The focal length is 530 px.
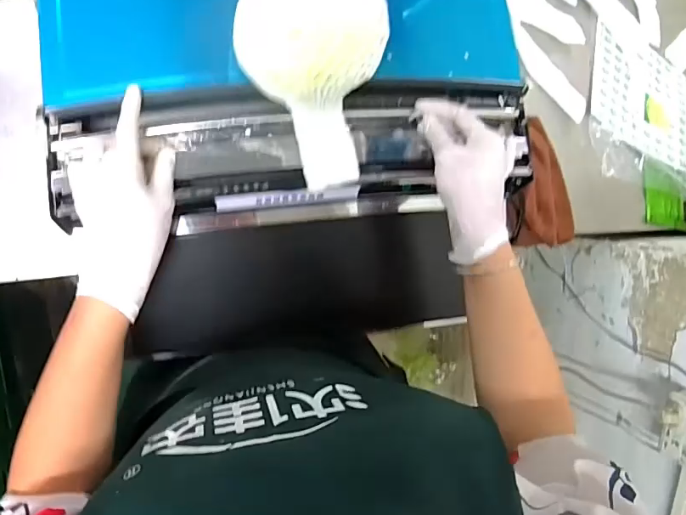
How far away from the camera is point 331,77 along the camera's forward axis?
388mm

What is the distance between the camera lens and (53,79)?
40.3 cm

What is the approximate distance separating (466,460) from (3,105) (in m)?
0.620

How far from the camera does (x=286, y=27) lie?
1.163ft

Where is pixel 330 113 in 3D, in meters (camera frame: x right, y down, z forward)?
(-0.006, -0.120, 0.428)

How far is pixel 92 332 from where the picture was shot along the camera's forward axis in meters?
0.356

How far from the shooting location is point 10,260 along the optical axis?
1.809ft

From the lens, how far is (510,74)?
0.518 meters

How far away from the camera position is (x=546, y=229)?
2.299ft

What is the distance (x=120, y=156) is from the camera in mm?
382

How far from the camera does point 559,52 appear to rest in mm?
714

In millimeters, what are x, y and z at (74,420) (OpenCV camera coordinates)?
(-196, 122, 338)

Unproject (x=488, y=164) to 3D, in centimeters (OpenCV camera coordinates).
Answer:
(12.5, -7.7, 42.4)
